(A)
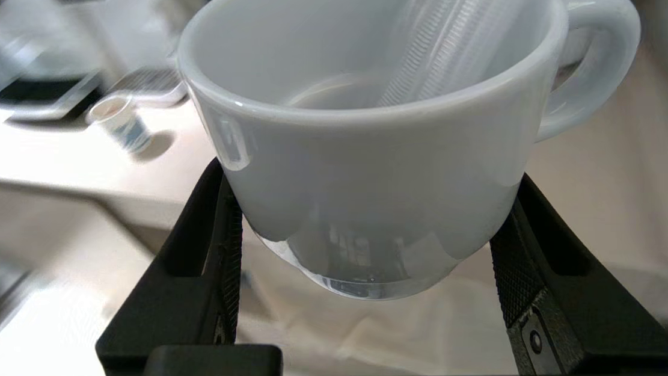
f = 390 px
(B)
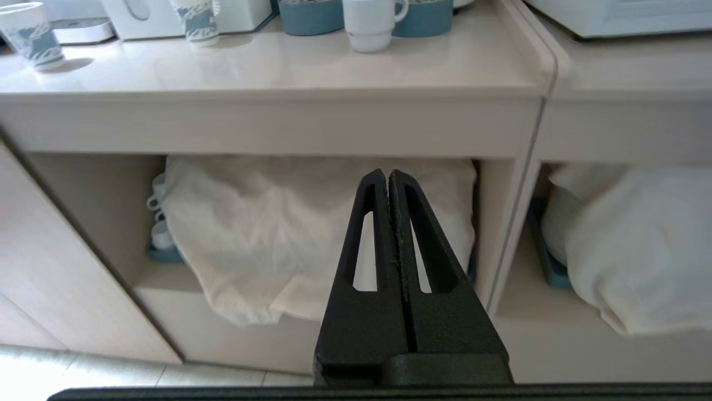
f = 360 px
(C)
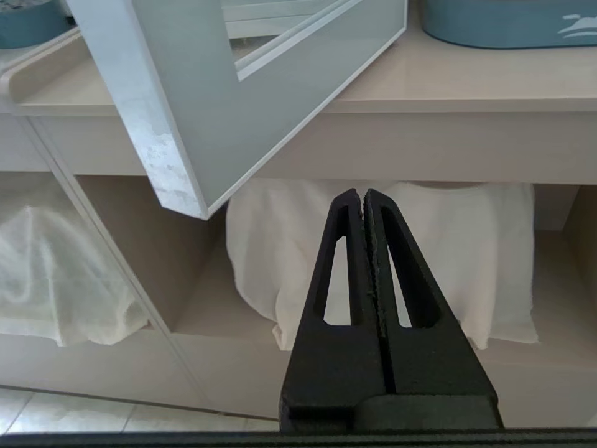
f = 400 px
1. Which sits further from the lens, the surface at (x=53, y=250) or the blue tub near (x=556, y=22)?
surface at (x=53, y=250)
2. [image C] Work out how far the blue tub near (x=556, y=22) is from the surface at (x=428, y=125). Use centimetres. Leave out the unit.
19.0
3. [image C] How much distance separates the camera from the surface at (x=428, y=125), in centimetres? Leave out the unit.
40.4
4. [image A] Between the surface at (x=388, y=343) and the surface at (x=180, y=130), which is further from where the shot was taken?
surface at (x=388, y=343)
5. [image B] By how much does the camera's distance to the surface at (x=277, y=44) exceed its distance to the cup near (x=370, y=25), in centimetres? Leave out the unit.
10.0
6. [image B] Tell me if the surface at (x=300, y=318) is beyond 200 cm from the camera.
no
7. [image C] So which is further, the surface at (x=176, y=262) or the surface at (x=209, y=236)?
surface at (x=209, y=236)
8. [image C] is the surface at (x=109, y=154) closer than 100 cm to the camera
yes
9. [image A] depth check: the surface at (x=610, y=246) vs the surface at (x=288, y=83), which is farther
surface at (x=610, y=246)
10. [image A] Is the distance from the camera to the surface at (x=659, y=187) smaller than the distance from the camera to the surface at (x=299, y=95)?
no
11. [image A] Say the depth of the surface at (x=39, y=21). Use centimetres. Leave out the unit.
76.3
